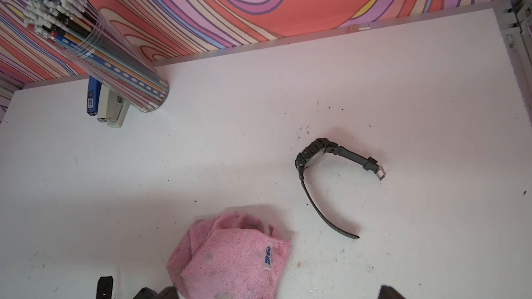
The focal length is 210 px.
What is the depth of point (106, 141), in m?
0.45
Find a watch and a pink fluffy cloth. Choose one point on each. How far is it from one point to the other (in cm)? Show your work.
Watch: at (320, 146), depth ≈ 30.2 cm
Pink fluffy cloth: at (225, 266), depth ≈ 28.5 cm
Offset in the image plane ≈ 20.4 cm
Depth offset = 30.2 - 28.5 = 1.7 cm
Total distance = √(offset in the image plane² + depth offset²) = √(20.4² + 1.7²) = 20.5 cm
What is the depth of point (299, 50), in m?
0.41
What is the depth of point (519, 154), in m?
0.28
